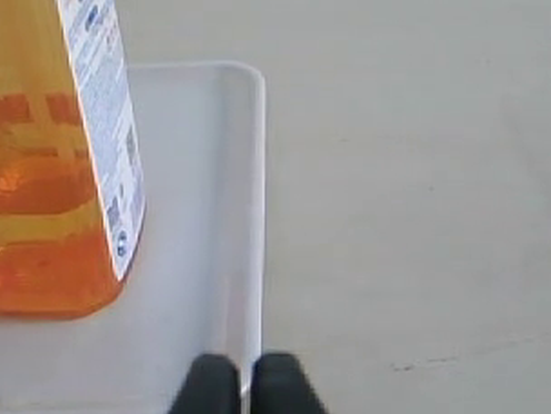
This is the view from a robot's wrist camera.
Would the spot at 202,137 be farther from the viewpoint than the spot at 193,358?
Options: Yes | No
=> Yes
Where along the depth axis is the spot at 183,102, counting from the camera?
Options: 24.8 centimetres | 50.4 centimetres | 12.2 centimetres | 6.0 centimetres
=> 50.4 centimetres
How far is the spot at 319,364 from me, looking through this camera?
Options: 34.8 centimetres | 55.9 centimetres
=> 34.8 centimetres
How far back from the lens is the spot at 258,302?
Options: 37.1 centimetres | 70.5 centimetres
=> 37.1 centimetres
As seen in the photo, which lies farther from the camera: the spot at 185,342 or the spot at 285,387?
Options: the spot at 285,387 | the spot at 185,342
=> the spot at 185,342
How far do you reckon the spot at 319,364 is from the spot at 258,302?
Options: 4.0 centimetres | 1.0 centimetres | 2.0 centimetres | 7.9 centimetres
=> 4.0 centimetres
